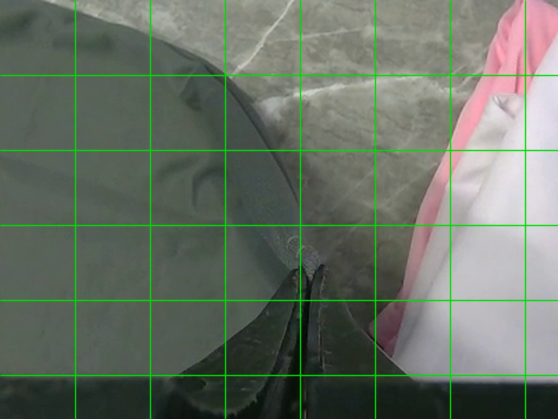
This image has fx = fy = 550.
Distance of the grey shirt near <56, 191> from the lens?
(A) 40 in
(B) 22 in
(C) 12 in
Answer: C
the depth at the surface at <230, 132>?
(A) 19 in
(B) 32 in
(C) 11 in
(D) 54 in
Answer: C
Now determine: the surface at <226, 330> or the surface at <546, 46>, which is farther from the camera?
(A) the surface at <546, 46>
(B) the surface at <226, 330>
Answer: B
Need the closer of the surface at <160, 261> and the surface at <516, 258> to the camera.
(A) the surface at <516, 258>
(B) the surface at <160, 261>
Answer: A
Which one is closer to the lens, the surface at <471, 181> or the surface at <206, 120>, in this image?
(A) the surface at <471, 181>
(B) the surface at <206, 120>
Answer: A
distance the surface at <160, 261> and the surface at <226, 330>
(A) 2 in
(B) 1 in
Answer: A
